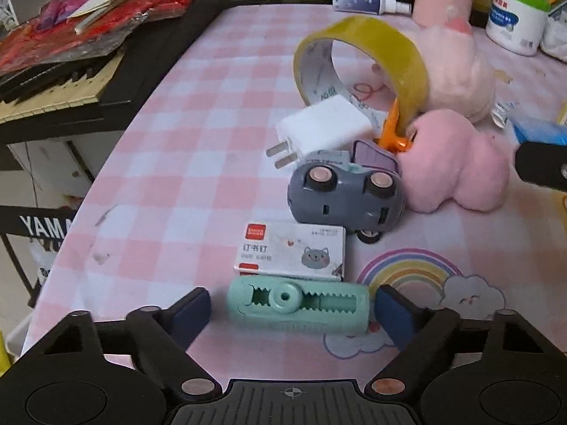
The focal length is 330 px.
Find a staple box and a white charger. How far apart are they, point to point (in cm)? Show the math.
Staple box: at (291, 250), depth ≈ 16.1 cm
White charger: at (322, 129), depth ≈ 19.6 cm
Gap across the image ≈ 7.3 cm
Depth gap = 19.6 − 16.1 = 3.5 cm
Distance = √(gap across the image² + depth gap²) = √(7.3² + 3.5²) = 8.1 cm
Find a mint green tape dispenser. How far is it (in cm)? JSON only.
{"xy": [298, 305], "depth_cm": 14.2}
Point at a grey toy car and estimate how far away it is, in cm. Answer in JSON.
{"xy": [346, 190], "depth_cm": 15.4}
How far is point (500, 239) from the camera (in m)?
0.18
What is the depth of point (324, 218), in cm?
17.0
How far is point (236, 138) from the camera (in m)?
0.24
